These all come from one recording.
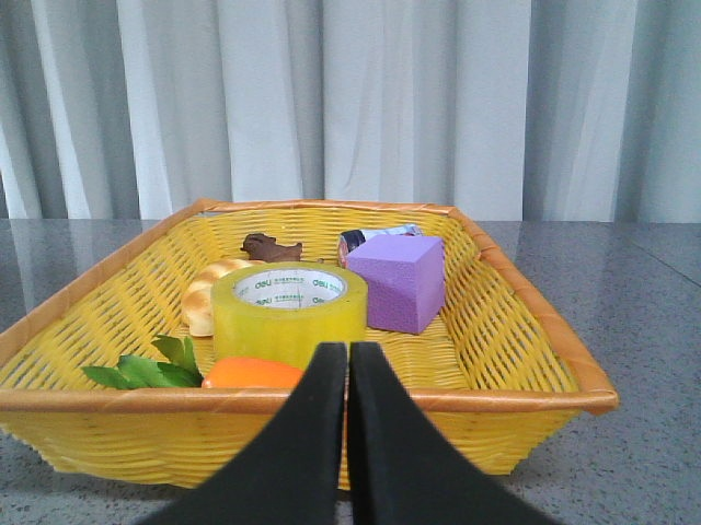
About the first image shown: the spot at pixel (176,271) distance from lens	44.1 centimeters
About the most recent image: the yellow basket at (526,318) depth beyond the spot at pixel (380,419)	23.8 centimeters
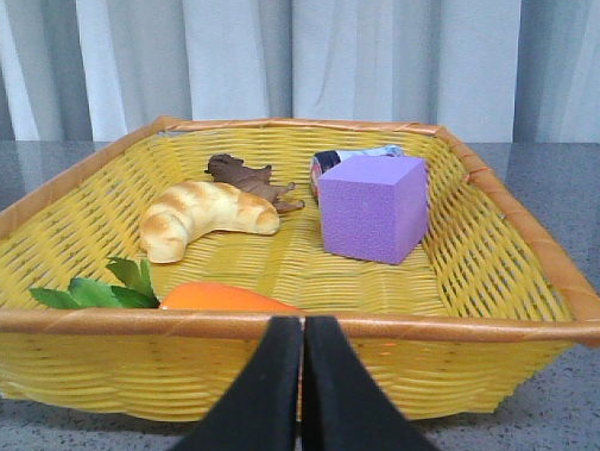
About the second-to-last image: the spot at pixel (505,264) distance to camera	38.6 centimeters
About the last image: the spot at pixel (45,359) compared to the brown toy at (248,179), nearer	the spot at pixel (45,359)
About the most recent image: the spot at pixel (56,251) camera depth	33.0 centimeters
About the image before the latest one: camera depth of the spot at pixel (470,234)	47.9 centimeters
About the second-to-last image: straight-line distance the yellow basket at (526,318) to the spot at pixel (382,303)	12.0 centimeters
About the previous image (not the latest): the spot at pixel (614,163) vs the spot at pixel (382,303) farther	the spot at pixel (614,163)
